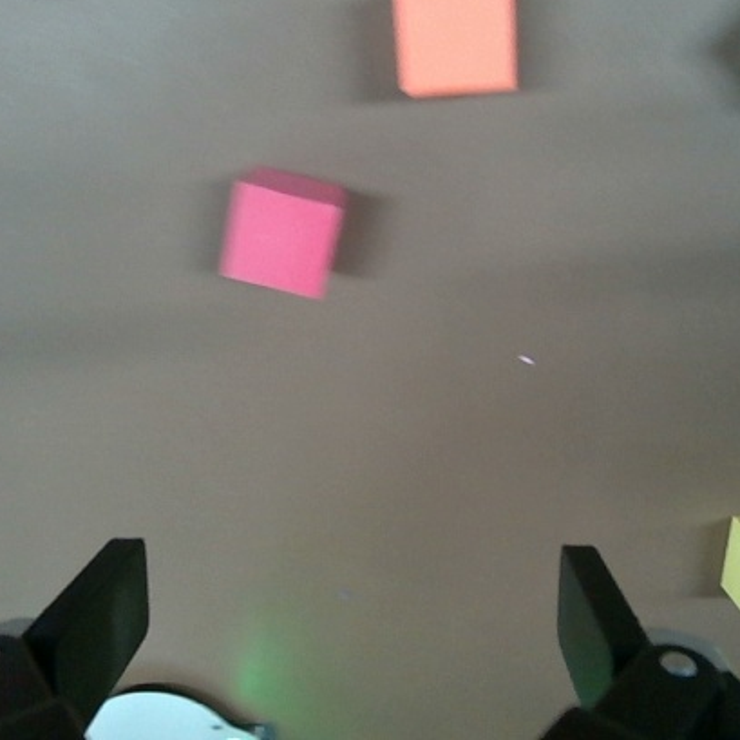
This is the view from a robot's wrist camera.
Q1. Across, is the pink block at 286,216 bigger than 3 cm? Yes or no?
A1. yes

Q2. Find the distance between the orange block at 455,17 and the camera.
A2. approx. 37.0 cm

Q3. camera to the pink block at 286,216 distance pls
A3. approx. 41.0 cm

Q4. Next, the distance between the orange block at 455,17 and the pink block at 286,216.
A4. approx. 14.4 cm

